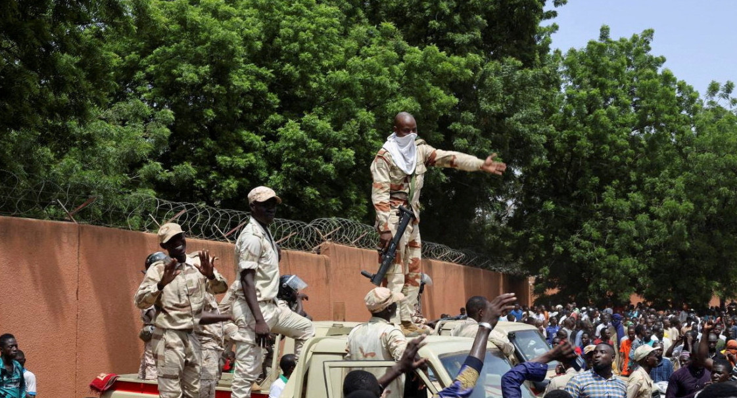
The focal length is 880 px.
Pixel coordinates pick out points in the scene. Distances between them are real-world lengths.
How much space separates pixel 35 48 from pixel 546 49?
23.4 meters

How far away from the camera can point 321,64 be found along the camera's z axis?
20621 millimetres

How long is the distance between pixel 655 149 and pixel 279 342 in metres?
27.4

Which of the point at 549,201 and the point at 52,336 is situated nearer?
the point at 52,336

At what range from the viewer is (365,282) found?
18574 mm

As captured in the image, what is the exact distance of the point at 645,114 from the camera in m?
33.0

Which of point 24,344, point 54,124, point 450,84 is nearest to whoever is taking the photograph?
point 24,344

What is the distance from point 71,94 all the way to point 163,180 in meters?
7.02

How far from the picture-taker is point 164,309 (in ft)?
21.8

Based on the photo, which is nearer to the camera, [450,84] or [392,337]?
[392,337]

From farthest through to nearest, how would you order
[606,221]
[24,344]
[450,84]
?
[606,221], [450,84], [24,344]

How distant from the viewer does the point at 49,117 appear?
11717 mm

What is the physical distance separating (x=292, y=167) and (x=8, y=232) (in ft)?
32.1

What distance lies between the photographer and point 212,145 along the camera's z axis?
19.1 meters

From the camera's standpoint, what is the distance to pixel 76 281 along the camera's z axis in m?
10.6

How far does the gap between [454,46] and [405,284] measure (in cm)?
1931

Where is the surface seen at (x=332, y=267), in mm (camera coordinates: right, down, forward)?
(-684, 1323, 16967)

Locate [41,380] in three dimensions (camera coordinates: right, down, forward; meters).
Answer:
(-3.66, 2.04, 9.88)

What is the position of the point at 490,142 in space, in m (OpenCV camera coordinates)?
(3.59, -1.67, 25.87)

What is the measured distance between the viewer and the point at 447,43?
26.5m

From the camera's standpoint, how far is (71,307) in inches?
411

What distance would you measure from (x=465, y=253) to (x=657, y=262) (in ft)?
30.3

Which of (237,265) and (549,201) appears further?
(549,201)
